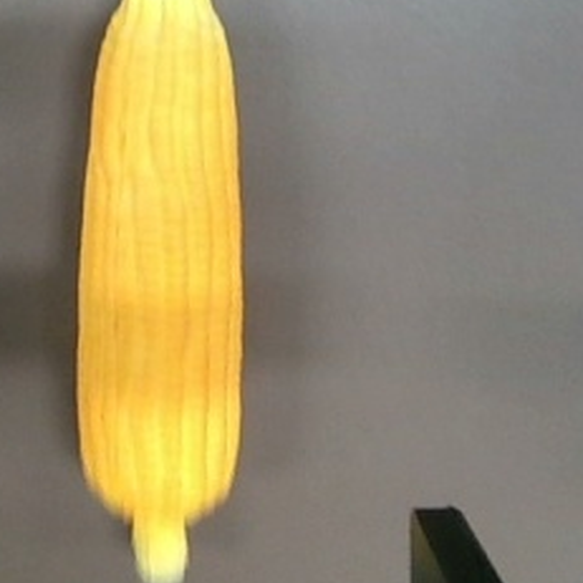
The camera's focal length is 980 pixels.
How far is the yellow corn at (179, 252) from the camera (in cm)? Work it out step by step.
Physical size ≈ 4.5 cm
Edge pixels: (82, 252), (241, 252)
Size in the image = 241 - 82 = 159 px
Distance = focal length × physical size / size in the image = 980 × 4.5 / 159 = 27.7 cm
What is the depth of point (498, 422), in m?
0.325
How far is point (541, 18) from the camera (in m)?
0.298
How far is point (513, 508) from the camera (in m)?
0.332
